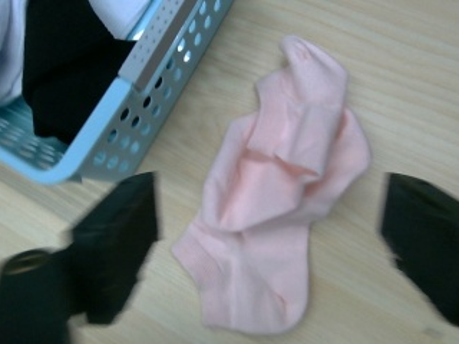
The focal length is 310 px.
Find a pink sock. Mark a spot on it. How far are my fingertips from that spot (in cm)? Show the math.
Where the fingertips would meet: at (266, 189), depth ≈ 11.2 cm
Pink sock: at (277, 208), depth ≈ 21.7 cm
Forward = object depth − fingertip depth = 21.7 − 11.2 = 10.5 cm
Right of the fingertips ≈ 1.6 cm
Down from the fingertips ≈ 1.9 cm
Distance = √(forward² + right² + down²) = √(10.5² + 1.6² + 1.9²) = 10.8 cm
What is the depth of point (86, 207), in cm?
23.6
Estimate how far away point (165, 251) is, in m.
0.223
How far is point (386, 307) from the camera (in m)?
0.198
